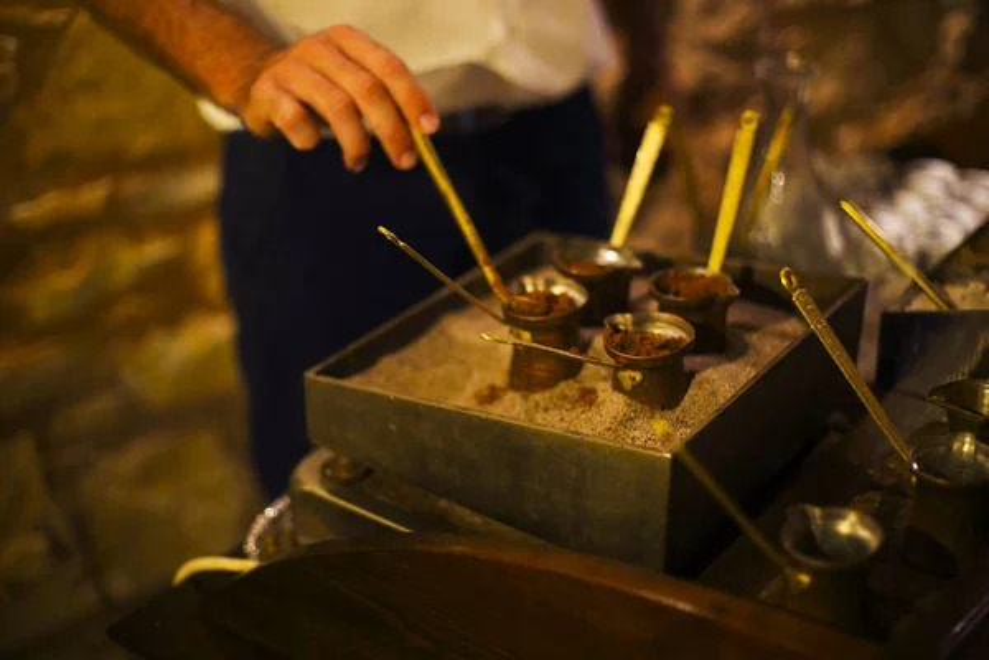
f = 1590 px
How long would the square metal tray be if I held it up to a ruler?
Answer:
1.3 feet.
Does the glass object located at [795, 185] measure less than 0.5 feet from side to side? (Y/N)
Answer:
Y.
